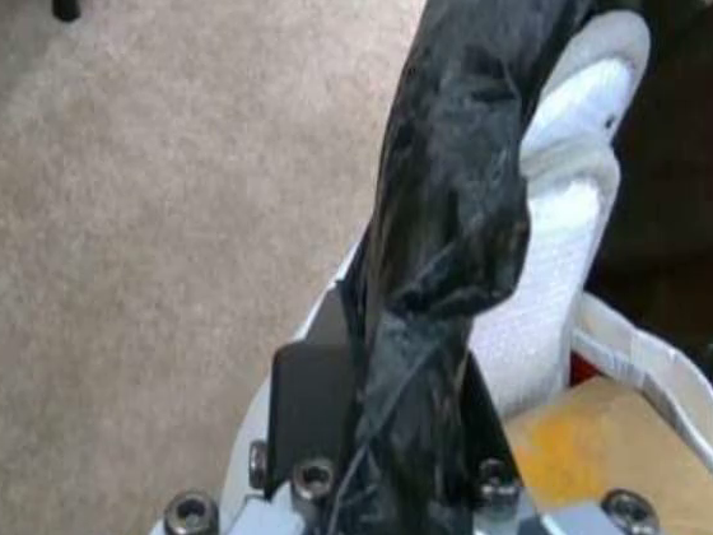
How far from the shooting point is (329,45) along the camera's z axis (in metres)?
0.692

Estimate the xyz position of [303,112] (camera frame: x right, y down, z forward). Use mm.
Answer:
(-55, -115, 631)

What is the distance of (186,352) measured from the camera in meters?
0.468

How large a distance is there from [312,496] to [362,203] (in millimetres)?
506

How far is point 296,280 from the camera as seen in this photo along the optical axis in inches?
20.83

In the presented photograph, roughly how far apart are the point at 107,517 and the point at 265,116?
328 millimetres

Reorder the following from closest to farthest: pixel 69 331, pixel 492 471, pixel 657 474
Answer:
pixel 492 471
pixel 657 474
pixel 69 331

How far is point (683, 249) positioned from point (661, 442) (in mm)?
62

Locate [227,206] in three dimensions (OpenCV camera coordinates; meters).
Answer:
(-0.115, -0.040, 0.546)

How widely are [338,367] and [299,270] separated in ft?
1.371

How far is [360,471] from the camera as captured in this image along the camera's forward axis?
87 mm

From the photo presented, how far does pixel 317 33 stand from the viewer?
696 millimetres

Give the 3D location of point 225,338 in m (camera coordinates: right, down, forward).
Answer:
(-0.104, 0.042, 0.484)

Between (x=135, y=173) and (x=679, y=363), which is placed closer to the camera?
(x=679, y=363)

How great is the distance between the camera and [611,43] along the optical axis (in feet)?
0.504

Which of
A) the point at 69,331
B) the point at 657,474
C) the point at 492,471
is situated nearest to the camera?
the point at 492,471

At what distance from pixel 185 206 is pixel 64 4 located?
0.674 feet

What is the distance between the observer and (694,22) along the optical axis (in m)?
0.178

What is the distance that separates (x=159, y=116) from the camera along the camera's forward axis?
1.876 ft

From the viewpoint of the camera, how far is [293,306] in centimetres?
51.6

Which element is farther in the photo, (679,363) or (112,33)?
(112,33)

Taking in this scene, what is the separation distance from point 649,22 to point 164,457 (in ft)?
1.178

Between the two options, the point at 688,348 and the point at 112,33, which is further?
the point at 112,33
